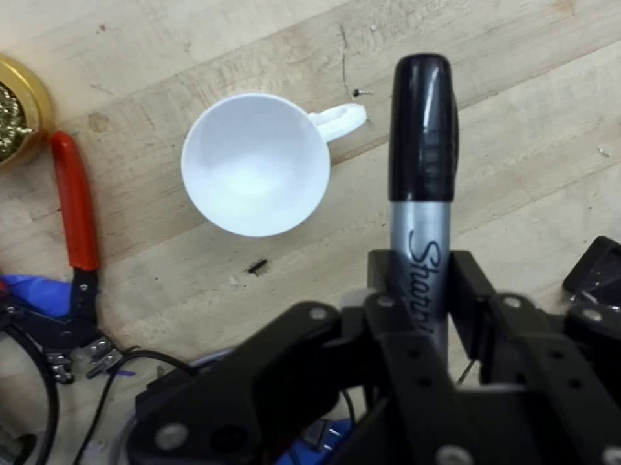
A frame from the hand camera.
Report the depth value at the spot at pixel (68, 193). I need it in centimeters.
29.6 centimeters.

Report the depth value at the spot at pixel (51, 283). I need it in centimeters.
32.8 centimeters.

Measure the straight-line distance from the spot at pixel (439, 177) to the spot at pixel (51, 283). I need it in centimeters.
28.1 centimeters.

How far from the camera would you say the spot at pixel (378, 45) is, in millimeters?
304 millimeters.

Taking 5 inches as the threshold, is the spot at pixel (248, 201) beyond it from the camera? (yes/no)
Yes.

